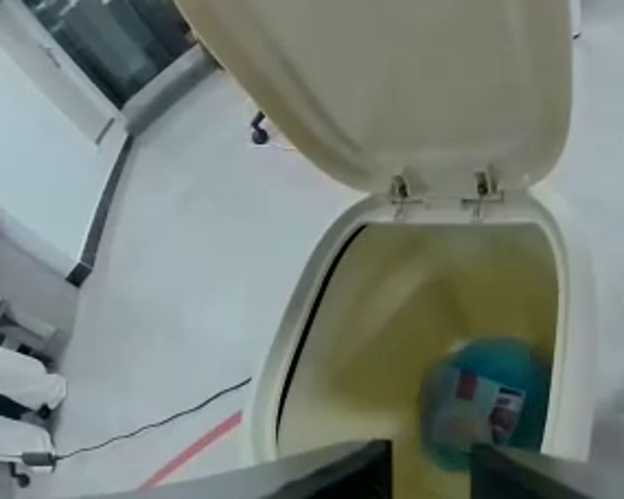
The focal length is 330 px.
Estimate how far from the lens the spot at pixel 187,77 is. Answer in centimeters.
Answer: 351.5 cm
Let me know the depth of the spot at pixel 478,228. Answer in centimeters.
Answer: 21.8 cm
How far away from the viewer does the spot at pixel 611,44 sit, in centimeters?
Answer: 75.3 cm
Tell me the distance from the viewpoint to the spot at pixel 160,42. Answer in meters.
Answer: 3.409 m
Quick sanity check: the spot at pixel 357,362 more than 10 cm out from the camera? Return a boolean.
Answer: True
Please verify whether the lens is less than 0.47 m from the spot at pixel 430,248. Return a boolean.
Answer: True
